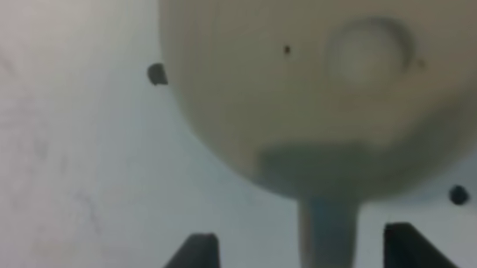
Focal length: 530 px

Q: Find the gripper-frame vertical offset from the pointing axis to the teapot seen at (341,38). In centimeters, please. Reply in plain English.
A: Estimate: 3.2 centimeters up.
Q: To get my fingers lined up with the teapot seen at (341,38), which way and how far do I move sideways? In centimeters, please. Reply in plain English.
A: Probably 1.8 centimeters right.
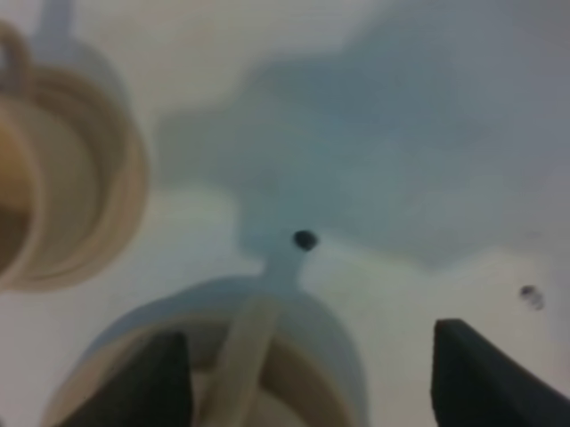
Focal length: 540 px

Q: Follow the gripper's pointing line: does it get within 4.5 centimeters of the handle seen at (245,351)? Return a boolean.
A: True
